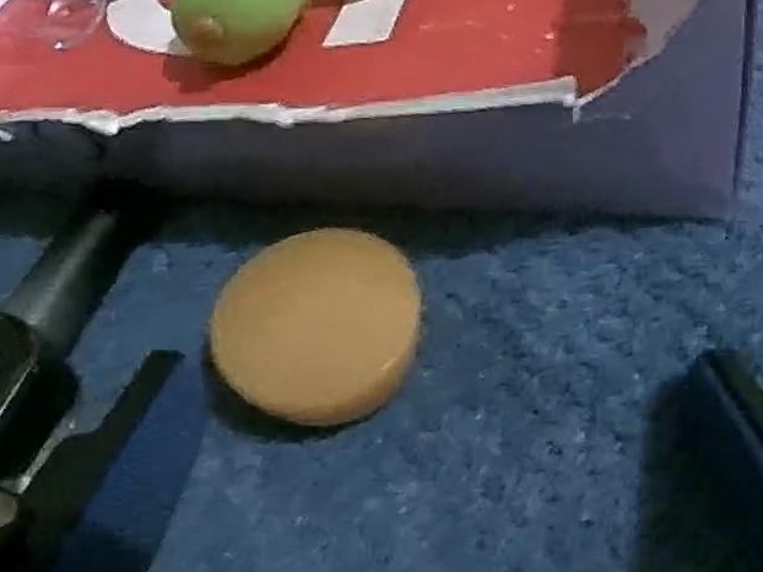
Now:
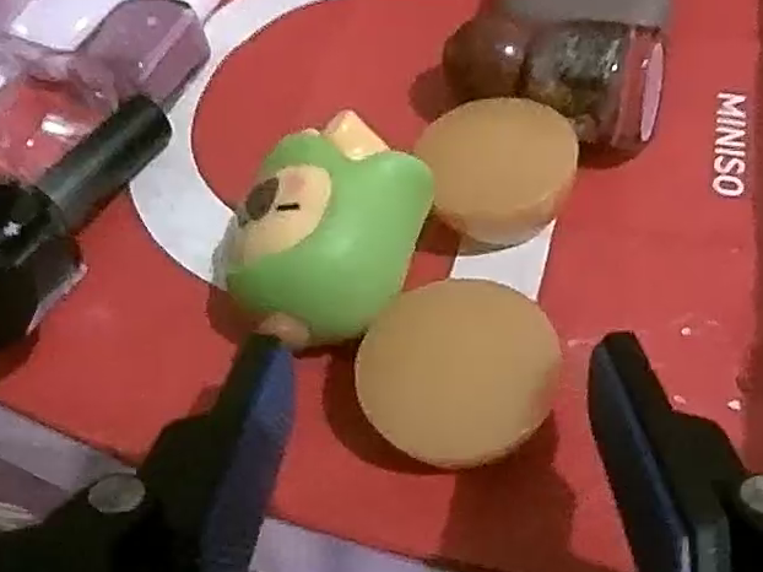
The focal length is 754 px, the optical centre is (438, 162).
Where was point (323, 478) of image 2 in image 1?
hidden
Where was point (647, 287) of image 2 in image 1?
out of view
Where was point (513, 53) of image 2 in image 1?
out of view
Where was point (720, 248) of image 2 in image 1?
out of view
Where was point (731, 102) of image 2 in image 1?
out of view
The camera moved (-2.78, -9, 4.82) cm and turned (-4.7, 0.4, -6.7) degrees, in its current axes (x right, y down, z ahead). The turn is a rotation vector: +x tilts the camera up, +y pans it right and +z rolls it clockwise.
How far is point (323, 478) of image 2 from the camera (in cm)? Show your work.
Same point in image 1: hidden, so can't triangulate
Estimated depth ≈ 13.7 cm
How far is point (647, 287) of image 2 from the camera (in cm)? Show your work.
Same point in image 1: out of view, so can't triangulate
Estimated depth ≈ 15.7 cm
